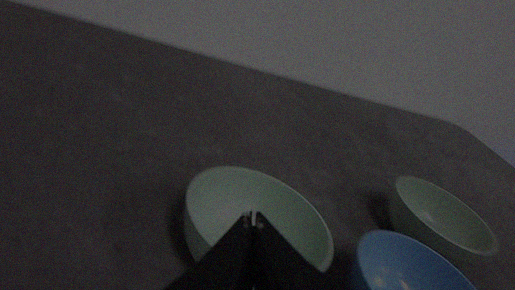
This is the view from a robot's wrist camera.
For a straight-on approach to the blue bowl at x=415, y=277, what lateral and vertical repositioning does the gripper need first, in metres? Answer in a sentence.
Pointing the fingers straight at the blue bowl at x=415, y=277 calls for a shift of 0.168 m right and 0.201 m down.
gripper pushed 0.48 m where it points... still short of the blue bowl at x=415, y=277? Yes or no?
No
